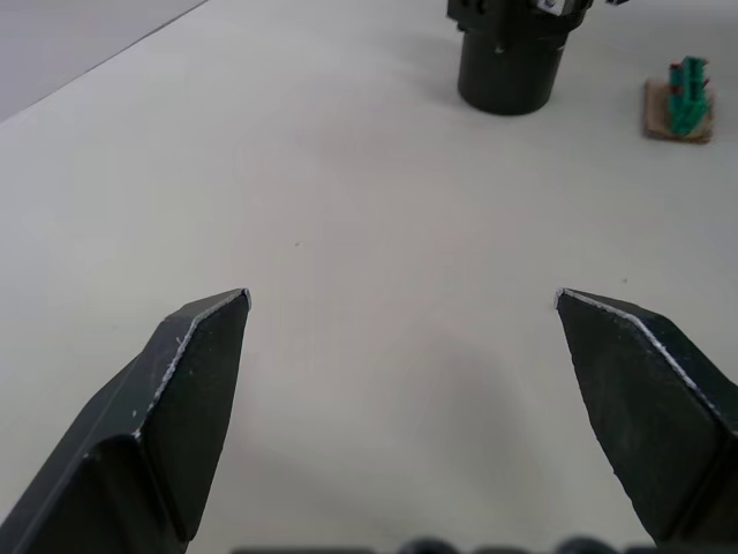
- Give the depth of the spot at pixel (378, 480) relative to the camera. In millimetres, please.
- 108 mm
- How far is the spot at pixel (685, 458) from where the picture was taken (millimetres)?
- 63 mm
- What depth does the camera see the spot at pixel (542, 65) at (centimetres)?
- 20.6 cm
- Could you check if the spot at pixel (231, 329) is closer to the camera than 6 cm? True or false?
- false
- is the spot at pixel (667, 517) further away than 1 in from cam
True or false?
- true
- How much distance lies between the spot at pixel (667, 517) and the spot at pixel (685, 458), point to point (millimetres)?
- 11 mm
